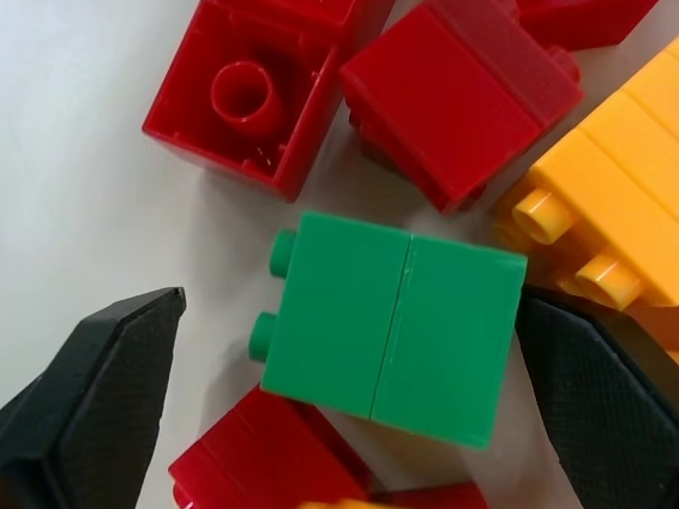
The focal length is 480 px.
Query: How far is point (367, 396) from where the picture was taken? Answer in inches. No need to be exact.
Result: 3
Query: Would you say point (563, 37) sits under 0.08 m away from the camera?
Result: No.
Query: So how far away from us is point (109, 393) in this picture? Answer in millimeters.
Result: 66
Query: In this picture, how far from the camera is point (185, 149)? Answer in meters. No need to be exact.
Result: 0.09
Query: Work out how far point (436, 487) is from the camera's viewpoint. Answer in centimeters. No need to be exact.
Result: 10
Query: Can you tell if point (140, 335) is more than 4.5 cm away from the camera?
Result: Yes.
